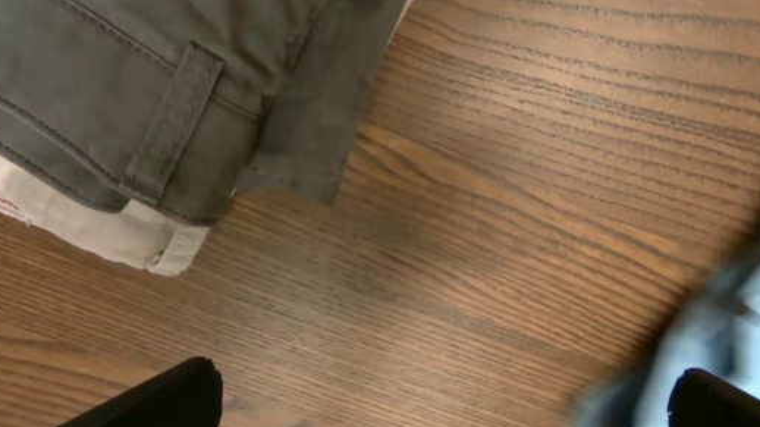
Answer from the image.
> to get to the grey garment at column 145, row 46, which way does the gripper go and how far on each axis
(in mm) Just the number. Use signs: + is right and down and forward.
(-83, -57, +66)
